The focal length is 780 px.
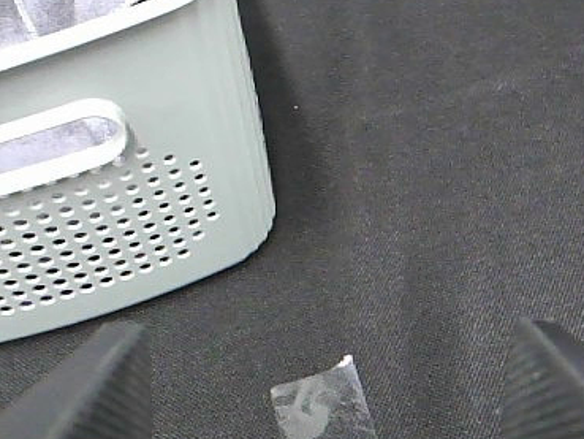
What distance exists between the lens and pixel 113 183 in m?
0.360

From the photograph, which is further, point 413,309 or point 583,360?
point 413,309

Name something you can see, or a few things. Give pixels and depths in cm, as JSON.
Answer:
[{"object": "table", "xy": [534, 64], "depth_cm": 51.3}]

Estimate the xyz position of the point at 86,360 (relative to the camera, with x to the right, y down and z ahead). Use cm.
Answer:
(-2.6, 1.8, 10.4)

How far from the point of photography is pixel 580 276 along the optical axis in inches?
16.23

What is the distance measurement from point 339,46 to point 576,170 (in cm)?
19.0

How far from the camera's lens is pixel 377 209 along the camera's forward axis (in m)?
0.458

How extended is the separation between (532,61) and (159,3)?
1.016 ft

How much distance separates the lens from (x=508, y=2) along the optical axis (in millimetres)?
554

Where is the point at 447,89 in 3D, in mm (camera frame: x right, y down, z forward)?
(103, -86, 510)

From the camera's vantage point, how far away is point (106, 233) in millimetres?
385

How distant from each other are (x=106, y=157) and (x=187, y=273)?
107 mm

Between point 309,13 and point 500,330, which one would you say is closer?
point 500,330

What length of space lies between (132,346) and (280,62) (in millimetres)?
457

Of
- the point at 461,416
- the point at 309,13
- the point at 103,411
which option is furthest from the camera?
the point at 309,13

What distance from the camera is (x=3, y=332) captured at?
1.390 feet

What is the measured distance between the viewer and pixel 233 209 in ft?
1.340

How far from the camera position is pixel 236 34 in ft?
1.115
